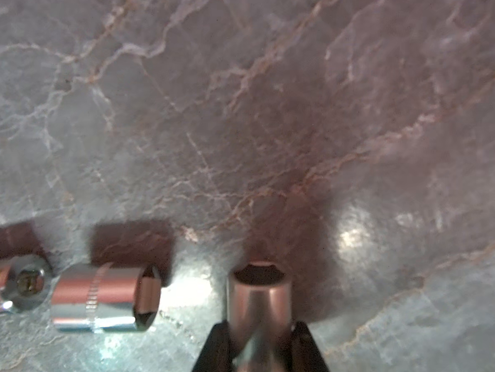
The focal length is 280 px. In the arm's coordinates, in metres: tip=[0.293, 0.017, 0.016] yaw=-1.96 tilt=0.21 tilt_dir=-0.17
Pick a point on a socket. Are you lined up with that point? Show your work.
Socket: at (259, 295)
Going straight down, the gripper lands at: (260, 343)
Offset right in the picture ≈ 0.000 m
Offset up in the picture ≈ 0.025 m
Picture right, in the arm's axes = (cos(yaw), sin(yaw)) = (cos(-1.96), sin(-1.96)) = (-0.379, -0.925)
Picture up, in the arm's axes = (-sin(yaw), cos(yaw)) = (0.925, -0.379)
Move = offset right · picture right + offset up · picture up = 0.000 · (-0.379, -0.925) + 0.025 · (0.925, -0.379) = (0.023, -0.009) m
Goal = tip + move = (0.293, 0.017) + (0.023, -0.009) = (0.316, 0.008) m
Length of the move = √(0.023² + (-0.009)²) = 0.025 m
Lined up (within 0.02 m)? 0.025 ≥ 0.02, so no
